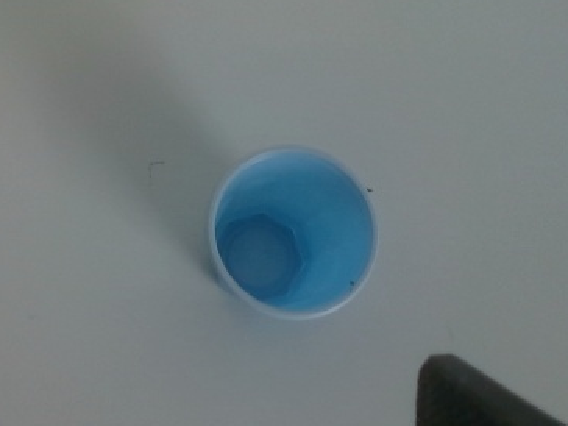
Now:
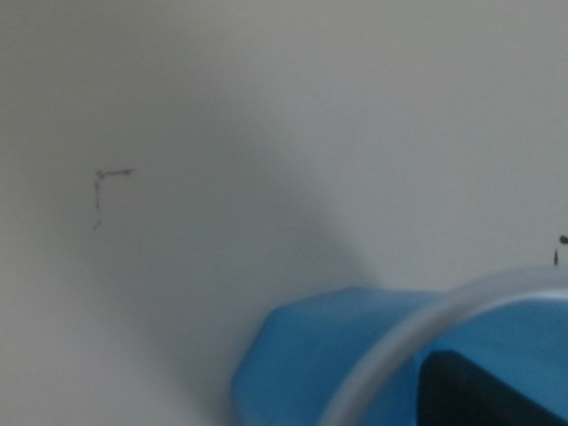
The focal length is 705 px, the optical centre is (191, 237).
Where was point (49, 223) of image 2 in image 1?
[131, 203]
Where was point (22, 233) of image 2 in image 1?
[120, 207]
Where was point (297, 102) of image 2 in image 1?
[237, 150]
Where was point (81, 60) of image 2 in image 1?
[143, 137]
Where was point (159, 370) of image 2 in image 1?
[180, 265]
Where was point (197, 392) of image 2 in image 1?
[198, 275]
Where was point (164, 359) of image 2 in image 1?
[182, 260]
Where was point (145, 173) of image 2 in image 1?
[171, 182]
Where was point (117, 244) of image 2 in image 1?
[160, 211]
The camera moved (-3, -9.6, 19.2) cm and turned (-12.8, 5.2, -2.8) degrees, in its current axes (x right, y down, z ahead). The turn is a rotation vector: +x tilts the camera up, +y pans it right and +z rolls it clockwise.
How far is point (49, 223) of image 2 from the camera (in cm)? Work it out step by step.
In image 1: (131, 203)
Lens distortion: small
Without the rotation = (131, 203) rotated by (12.8, -5.2, 2.8) degrees = (68, 34)
Shift in y = 34 - 223 = -189 px
Pixels from centre = 34 - 237 = -203 px
Depth = (focal length * move down - pixels from centre * move ahead) / shift = (705 * (-9.6) - (-203) * 19.2) / (-189) = (-6768 - (-3897.6)) / (-189) = -2870.4 / (-189) = 15.2 cm
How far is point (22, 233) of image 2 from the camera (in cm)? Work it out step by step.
In image 1: (120, 207)
Lens distortion: small
Without the rotation = (120, 207) rotated by (12.8, -5.2, 2.8) degrees = (56, 38)
Shift in y = 38 - 233 = -195 px
Pixels from centre = 38 - 237 = -199 px
Depth = (focal length * move down - pixels from centre * move ahead) / shift = (705 * (-9.6) - (-199) * 19.2) / (-195) = (-6768 - (-3820.8)) / (-195) = -2947.2 / (-195) = 15.1 cm
